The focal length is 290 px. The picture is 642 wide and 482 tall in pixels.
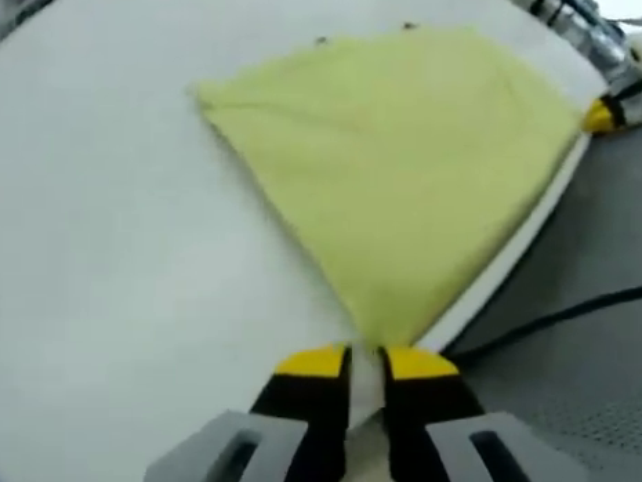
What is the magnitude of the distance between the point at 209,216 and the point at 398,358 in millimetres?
114

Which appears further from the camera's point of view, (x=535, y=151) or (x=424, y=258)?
(x=535, y=151)

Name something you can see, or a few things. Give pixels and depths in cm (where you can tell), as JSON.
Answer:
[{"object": "yellow garment", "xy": [394, 162], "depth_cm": 17.2}, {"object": "white table", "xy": [90, 246]}]

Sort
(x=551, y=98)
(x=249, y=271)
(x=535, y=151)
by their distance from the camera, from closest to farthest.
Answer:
(x=249, y=271)
(x=535, y=151)
(x=551, y=98)

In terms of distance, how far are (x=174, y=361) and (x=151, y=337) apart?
16 mm

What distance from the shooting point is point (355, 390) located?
0.392ft

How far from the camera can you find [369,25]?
25.7 cm

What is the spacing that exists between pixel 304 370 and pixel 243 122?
148mm

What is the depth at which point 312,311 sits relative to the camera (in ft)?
0.437

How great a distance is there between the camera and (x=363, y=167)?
0.549 feet

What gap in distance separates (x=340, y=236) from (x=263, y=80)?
5.32 inches

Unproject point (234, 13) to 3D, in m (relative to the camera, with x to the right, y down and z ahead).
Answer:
(-0.109, -0.250, 0.247)

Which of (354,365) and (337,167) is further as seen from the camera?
(337,167)

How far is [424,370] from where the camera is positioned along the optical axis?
9.0 centimetres

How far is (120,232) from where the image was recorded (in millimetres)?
138

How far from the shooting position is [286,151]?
0.166 metres

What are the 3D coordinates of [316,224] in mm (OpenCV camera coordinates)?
(-2, -8, 149)

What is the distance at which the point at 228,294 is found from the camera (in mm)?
133
